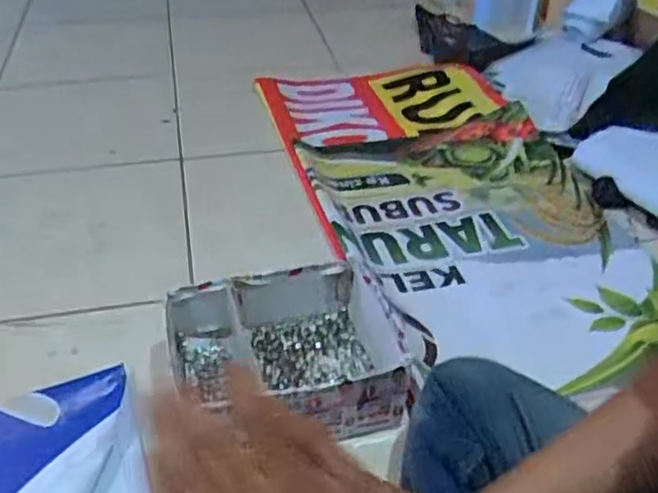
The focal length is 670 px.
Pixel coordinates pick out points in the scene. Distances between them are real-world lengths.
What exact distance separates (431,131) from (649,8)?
0.565 metres

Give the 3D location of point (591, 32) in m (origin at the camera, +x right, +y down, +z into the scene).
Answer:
(0.660, -0.539, 1.696)

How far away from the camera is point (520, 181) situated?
1.250m

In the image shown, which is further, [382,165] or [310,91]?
[310,91]

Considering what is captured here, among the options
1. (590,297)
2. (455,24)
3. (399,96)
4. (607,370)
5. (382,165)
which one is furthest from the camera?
(455,24)

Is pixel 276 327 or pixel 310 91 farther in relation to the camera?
pixel 310 91

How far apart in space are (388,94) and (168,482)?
1310 millimetres

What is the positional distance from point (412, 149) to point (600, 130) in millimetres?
356

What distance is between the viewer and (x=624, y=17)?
1.669m

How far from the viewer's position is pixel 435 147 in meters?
1.345

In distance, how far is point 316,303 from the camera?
92.6 centimetres

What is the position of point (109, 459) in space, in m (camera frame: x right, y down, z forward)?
(-0.241, 0.235, 0.742)

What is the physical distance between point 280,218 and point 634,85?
0.735 metres

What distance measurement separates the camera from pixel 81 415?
805 mm

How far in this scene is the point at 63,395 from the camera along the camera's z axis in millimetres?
820

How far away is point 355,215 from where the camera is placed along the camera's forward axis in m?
1.173

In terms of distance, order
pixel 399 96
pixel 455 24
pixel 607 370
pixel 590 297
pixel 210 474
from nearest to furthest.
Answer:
pixel 210 474, pixel 607 370, pixel 590 297, pixel 399 96, pixel 455 24

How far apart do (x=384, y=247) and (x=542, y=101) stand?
0.583 metres

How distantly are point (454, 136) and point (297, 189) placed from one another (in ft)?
1.117

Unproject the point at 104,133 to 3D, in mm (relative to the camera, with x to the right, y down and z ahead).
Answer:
(-478, -241, 1436)

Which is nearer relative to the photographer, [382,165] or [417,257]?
[417,257]

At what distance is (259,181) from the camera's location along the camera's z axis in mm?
1346

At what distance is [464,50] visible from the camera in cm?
174.9
